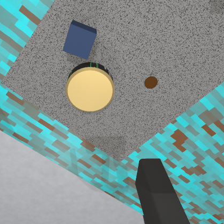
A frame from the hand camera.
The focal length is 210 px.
jaw tips to the cube at 79,39 forward along the gripper's axis ... 25 centimetres
jaw tips to the coin forward along the gripper's axis ... 28 centimetres
side offset from the gripper to the coin ... right by 14 centimetres
